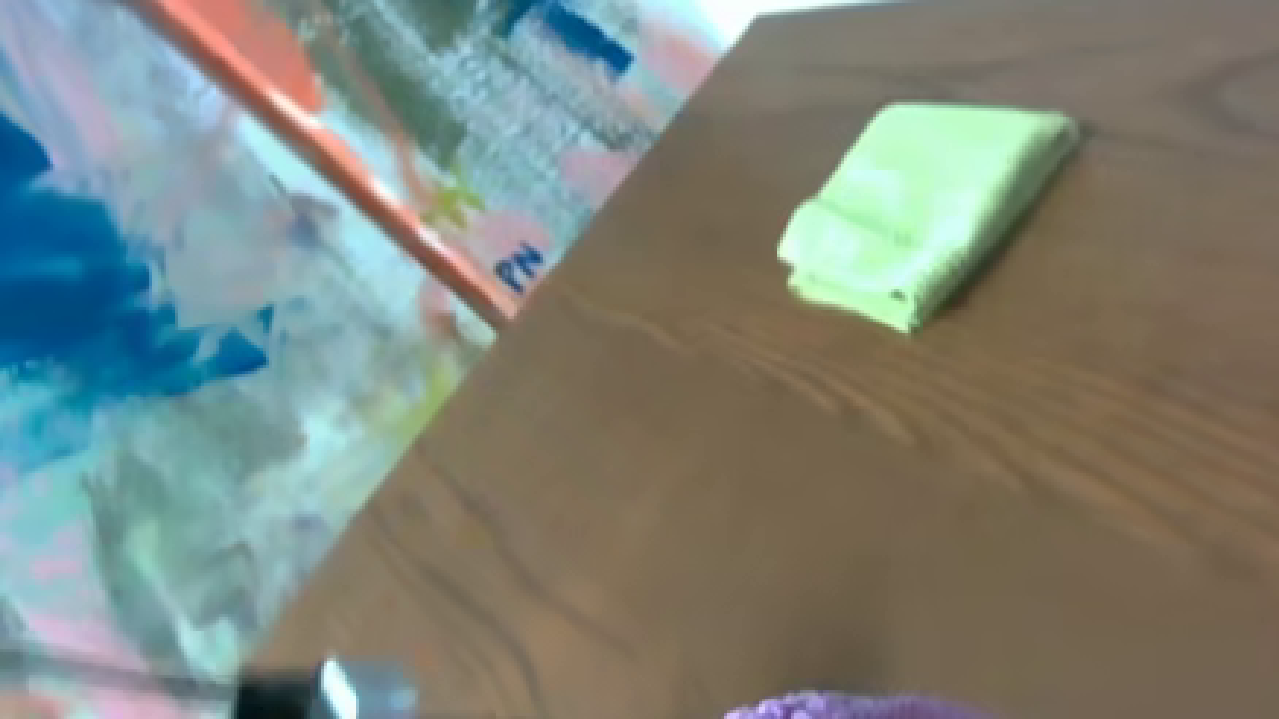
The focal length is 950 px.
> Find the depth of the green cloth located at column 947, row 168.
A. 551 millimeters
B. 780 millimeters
A.
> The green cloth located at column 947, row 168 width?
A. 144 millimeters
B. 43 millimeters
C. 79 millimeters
A.
